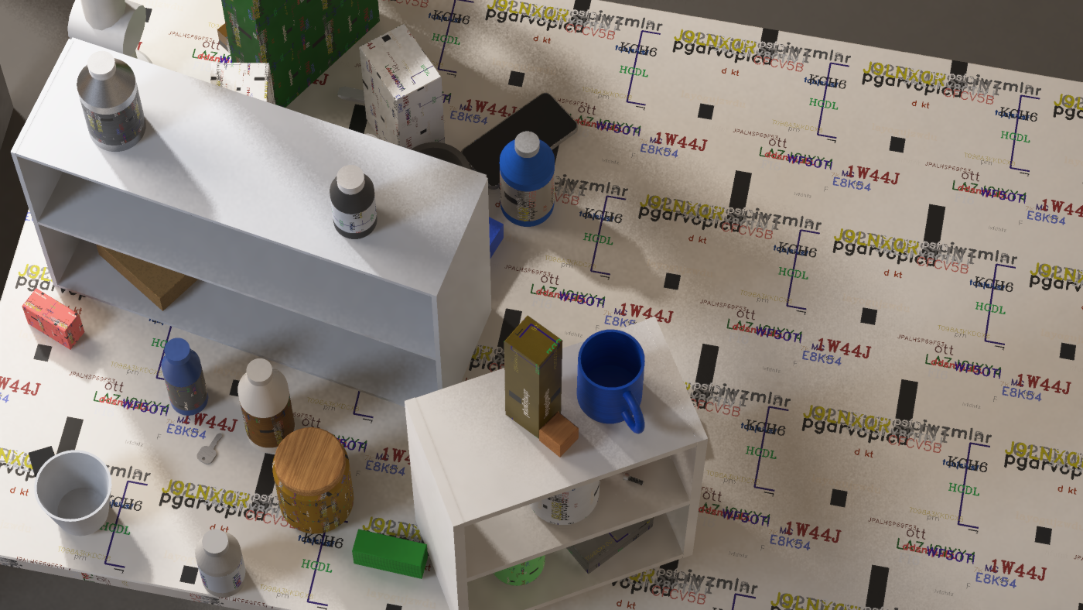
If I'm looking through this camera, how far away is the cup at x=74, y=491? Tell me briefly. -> Close to 3.59 meters.
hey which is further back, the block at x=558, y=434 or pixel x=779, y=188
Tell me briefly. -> Pixel x=779, y=188 is the farther one.
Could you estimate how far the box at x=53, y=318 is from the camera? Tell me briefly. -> The box at x=53, y=318 sits about 3.64 meters away.
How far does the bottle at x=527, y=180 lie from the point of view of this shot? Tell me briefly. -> 3.65 meters from the camera.
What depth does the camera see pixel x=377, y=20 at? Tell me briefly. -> 3.88 meters from the camera.
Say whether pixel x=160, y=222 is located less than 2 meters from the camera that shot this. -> No
